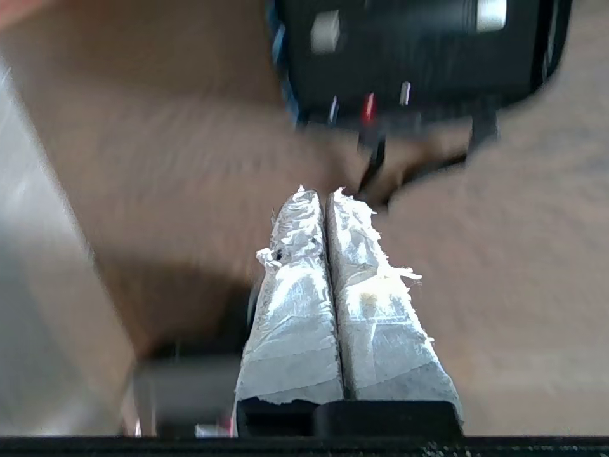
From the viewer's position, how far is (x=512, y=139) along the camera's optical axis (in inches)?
23.80

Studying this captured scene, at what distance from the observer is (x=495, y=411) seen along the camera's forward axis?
2.624 feet

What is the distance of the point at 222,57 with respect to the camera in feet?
2.182

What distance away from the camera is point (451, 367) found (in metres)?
0.754

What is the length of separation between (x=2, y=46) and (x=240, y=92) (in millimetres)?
493

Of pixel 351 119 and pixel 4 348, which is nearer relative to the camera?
pixel 351 119

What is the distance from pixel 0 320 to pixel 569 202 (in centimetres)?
129.2

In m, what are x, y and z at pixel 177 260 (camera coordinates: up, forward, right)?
(-0.067, 0.841, -0.266)

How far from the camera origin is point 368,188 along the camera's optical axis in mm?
681

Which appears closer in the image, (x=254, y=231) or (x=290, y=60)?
(x=290, y=60)

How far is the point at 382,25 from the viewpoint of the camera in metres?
0.463

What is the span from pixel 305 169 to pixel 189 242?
0.956 feet

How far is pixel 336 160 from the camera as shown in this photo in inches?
26.84

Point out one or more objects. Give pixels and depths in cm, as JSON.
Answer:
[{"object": "case", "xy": [419, 58], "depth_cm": 47.0}]

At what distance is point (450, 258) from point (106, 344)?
2.706 ft

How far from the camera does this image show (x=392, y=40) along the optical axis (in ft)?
1.541

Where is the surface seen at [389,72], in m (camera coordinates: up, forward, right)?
(0.182, 0.484, 0.098)

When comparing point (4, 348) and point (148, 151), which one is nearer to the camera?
point (148, 151)
